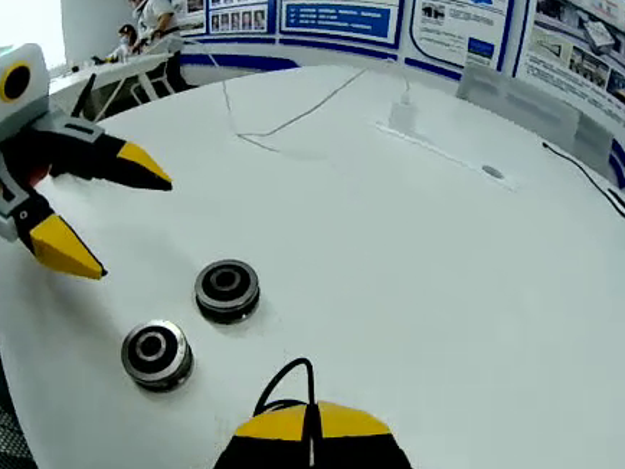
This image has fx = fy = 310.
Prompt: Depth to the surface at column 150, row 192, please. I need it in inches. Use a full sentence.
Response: The range from the camera to the surface at column 150, row 192 is 11.7 in.

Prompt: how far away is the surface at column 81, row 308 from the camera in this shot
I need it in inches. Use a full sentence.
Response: Seen from the camera, the surface at column 81, row 308 lies at a depth of 6.9 in.

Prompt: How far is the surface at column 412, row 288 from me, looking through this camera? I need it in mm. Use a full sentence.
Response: In camera coordinates, the surface at column 412, row 288 has a depth of 220 mm.

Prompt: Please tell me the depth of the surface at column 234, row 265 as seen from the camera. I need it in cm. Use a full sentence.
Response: Along the camera's viewing axis, the surface at column 234, row 265 is 19.6 cm out.

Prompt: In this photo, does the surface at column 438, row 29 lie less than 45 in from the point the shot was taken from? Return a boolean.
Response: false

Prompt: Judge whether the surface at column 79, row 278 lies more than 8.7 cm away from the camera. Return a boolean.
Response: true

